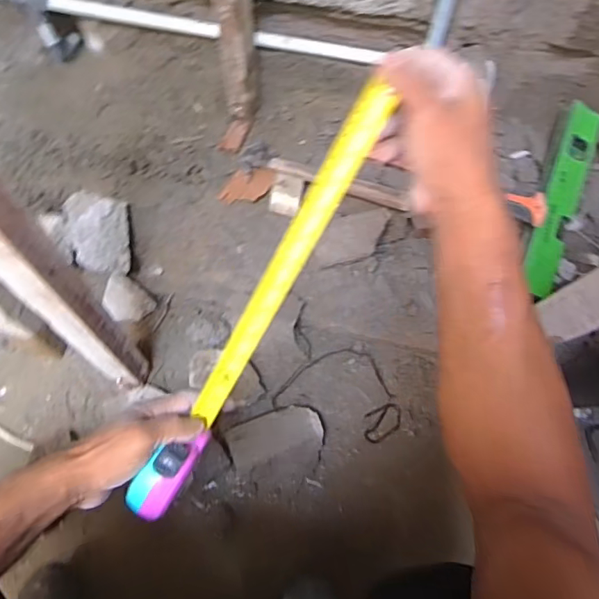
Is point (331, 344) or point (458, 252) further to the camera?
point (331, 344)

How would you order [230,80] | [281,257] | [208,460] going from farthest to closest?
[230,80]
[208,460]
[281,257]

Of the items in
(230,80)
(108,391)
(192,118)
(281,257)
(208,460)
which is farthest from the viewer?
(192,118)

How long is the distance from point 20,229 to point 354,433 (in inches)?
21.64

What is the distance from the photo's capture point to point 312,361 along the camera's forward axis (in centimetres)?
82.9

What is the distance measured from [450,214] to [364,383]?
0.480 meters

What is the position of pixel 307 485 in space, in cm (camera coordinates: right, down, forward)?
(1.2, 27.4, 75.3)

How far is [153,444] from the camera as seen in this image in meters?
0.436

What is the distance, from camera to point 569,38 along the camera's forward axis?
0.799 m

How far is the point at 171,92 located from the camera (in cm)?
102.6

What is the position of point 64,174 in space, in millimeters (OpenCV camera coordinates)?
(-431, -228, 935)

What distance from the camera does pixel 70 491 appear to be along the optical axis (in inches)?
16.78

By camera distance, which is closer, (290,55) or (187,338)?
(187,338)

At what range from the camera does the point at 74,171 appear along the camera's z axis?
0.938m

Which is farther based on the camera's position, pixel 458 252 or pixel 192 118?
pixel 192 118

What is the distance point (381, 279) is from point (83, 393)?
1.708 feet

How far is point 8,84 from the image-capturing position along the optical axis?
1.054 meters

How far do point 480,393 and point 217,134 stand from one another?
0.800 metres

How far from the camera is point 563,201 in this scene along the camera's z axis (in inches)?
32.31

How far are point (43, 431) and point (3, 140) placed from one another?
56.6 cm

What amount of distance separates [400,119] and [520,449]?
0.260 m

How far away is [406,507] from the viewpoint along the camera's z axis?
747 millimetres

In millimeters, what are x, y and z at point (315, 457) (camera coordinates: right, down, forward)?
(24, 235, 759)
